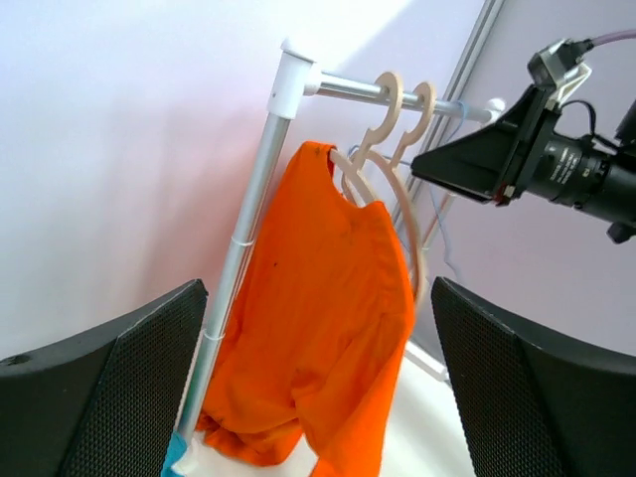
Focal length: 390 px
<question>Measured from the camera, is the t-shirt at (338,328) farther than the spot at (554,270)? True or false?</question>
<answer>False.</answer>
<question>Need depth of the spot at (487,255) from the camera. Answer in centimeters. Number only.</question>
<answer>85.7</answer>
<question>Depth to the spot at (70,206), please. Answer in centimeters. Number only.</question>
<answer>50.5</answer>
